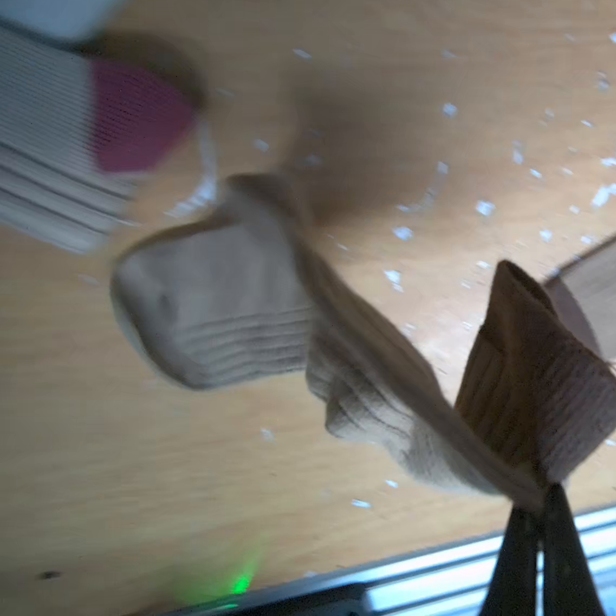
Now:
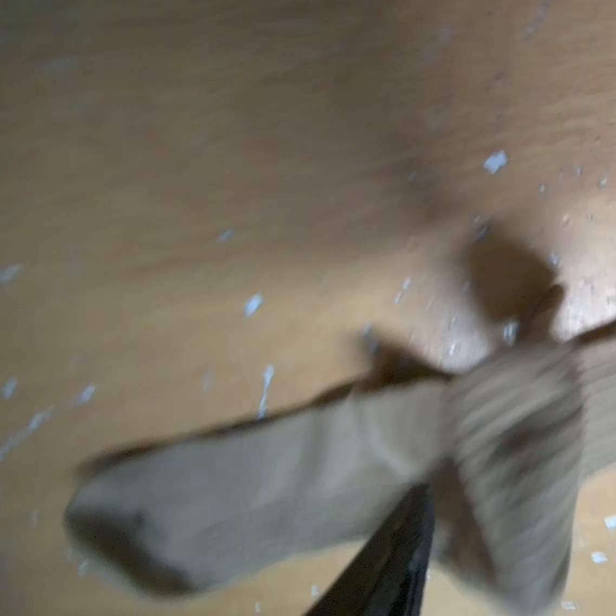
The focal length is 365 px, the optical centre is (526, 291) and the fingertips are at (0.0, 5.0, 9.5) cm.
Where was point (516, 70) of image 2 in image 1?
out of view
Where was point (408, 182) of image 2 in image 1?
[567, 41]
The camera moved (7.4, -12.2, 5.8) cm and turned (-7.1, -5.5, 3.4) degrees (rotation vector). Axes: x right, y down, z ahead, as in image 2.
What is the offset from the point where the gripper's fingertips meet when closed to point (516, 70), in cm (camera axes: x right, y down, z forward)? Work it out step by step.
In image 1: out of view, so can't triangulate
Depth by eye ≈ 11.7 cm
Right of the camera ≈ -0.4 cm
Down from the camera ≈ -6.7 cm
Offset = (right, down, depth) - fingertips = (-0.4, -6.7, 11.7) - (0.0, 5.0, 9.5) = (-0.4, -11.7, 2.2) cm
Would the fingertips close on that exact spot? no
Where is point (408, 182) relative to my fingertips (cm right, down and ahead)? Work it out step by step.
In image 1: (567, 41)
Lens distortion: small, but non-square pixels can throw off triangulation
Depth by eye ≈ 12.5 cm
Right of the camera ≈ -4.1 cm
Down from the camera ≈ -3.5 cm
Offset = (right, down, depth) - fingertips = (-4.1, -3.5, 12.5) - (0.0, 5.0, 9.5) = (-4.1, -8.5, 3.0) cm
Would the fingertips close on that exact spot? no
